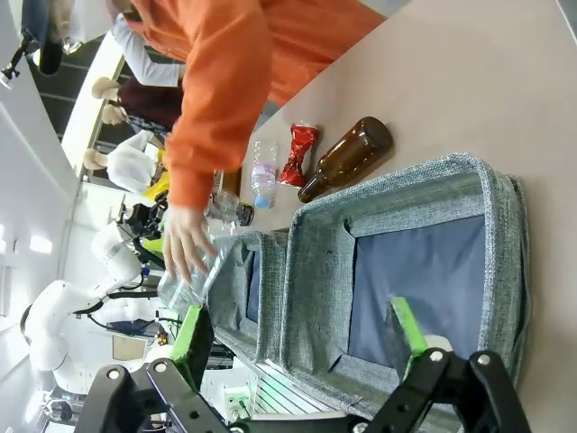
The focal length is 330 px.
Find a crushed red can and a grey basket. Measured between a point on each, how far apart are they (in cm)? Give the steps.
Crushed red can: pixel (305, 134), depth ≈ 58.9 cm
Grey basket: pixel (455, 187), depth ≈ 27.8 cm
Difference across the image ≈ 18.2 cm
Depth difference = 58.9 − 27.8 = 31.1 cm
Straight-line distance = √(difference across the image² + depth difference²) = √(18.2² + 31.1²) = 36.0 cm
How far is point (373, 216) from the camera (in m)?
0.406
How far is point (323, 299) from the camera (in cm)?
45.0
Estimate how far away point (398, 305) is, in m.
0.128
